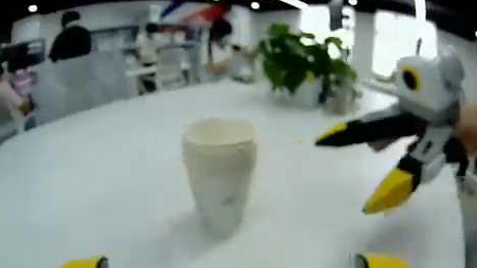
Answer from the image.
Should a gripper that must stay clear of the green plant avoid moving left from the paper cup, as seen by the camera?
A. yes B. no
B
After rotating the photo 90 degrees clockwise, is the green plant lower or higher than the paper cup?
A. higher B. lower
B
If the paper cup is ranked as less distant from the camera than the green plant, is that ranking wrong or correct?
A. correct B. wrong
A
